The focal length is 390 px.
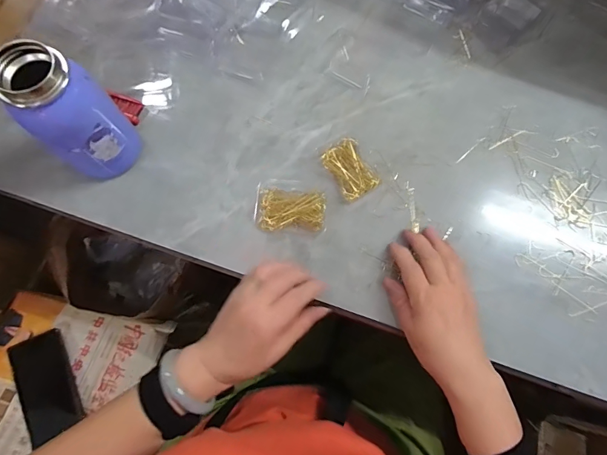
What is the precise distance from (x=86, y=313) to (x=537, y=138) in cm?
75.2

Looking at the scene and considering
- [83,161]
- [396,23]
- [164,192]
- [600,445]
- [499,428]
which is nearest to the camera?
[499,428]

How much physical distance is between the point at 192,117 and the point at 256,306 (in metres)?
0.26

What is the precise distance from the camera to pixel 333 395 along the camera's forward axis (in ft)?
1.57

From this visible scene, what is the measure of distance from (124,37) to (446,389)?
1.775 feet

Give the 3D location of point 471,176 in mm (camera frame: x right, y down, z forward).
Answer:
(201, -61, 454)

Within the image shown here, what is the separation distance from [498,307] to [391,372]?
0.26 meters

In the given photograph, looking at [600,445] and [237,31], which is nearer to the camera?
[237,31]

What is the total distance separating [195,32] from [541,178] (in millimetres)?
465

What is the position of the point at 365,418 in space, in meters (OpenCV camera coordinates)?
(0.085, 0.258, 0.527)

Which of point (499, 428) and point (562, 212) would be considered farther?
point (562, 212)

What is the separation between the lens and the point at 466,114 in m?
0.48

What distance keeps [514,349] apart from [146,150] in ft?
1.55

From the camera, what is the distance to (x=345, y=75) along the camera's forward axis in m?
0.51

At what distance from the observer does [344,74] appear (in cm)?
50.6

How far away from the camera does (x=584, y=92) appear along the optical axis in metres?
0.47

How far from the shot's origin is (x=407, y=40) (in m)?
0.52

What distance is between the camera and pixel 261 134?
0.48m

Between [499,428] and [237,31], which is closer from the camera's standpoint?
[499,428]

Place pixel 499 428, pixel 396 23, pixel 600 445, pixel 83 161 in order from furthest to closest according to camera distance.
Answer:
pixel 600 445 → pixel 396 23 → pixel 83 161 → pixel 499 428

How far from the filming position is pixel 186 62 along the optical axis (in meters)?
0.51

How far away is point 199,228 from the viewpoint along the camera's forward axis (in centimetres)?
45.1

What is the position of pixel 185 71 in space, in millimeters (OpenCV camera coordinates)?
(-144, -194, 507)
